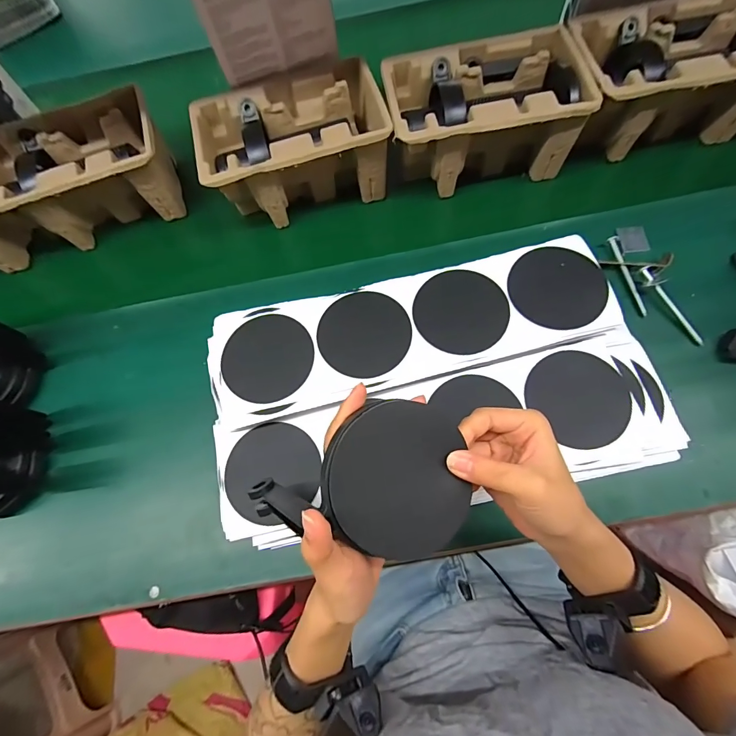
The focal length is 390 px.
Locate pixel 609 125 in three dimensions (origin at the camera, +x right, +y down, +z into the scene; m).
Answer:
(0.292, -0.294, 0.471)

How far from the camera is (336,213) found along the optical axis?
55.4 cm

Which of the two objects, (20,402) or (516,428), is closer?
(516,428)

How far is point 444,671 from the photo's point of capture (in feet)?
1.188

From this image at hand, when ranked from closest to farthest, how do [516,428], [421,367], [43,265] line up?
1. [516,428]
2. [421,367]
3. [43,265]

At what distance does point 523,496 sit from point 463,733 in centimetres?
15.9

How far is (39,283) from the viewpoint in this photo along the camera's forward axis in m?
0.563

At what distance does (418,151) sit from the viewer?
0.455 meters

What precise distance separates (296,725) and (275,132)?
610 mm

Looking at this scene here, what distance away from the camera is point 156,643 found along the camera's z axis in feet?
2.106

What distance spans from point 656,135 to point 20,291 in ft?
2.951

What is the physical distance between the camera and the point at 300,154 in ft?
1.427

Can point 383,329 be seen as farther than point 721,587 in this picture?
No

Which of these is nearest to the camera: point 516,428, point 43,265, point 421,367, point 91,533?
point 516,428

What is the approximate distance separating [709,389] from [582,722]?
341mm

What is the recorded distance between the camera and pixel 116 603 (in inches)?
15.39

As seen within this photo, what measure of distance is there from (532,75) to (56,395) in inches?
27.17

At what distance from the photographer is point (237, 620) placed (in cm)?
58.2

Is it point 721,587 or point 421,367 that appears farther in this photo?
point 721,587

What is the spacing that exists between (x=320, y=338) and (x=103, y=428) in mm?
285

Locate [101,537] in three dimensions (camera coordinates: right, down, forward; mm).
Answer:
(-284, 180, 413)

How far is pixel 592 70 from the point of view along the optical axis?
42.7 cm

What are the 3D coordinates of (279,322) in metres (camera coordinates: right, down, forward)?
(-0.093, -0.048, 0.409)
